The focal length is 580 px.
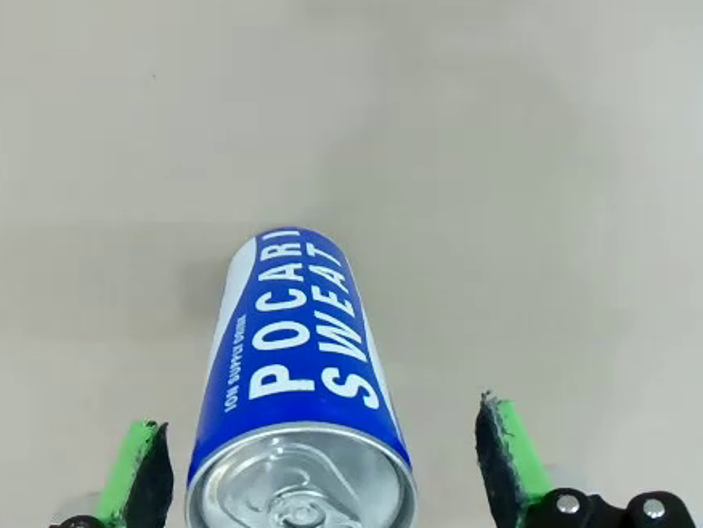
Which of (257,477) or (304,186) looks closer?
(257,477)

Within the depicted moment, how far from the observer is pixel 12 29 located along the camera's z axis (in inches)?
7.51

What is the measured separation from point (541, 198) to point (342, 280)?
0.354ft

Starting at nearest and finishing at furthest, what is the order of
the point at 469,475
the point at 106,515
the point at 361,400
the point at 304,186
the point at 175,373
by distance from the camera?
the point at 106,515 < the point at 361,400 < the point at 304,186 < the point at 175,373 < the point at 469,475

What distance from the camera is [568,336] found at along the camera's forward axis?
27.3cm

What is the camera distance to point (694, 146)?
0.246 meters

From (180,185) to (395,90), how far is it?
3.68 inches

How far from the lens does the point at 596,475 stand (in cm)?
31.4

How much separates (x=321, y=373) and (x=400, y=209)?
4.77 inches

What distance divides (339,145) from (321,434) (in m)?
0.137

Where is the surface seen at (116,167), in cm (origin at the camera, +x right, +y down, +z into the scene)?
(-9.4, -3.9, 21.8)

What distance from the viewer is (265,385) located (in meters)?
0.127

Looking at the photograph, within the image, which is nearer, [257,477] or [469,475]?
[257,477]

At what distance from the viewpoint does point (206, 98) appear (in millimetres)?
213

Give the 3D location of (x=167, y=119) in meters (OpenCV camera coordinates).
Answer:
(-0.071, -0.057, 0.214)

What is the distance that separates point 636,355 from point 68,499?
32.0 centimetres

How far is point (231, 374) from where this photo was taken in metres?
0.137

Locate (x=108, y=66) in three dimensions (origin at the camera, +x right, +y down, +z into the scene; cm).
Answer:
(-9.4, -7.7, 20.3)

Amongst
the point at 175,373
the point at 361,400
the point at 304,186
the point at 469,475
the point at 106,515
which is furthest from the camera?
the point at 469,475

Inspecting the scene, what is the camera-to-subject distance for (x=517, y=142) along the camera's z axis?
0.772 ft

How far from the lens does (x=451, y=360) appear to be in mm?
269

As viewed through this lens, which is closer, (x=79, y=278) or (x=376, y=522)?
(x=376, y=522)

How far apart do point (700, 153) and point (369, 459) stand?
23.3 centimetres
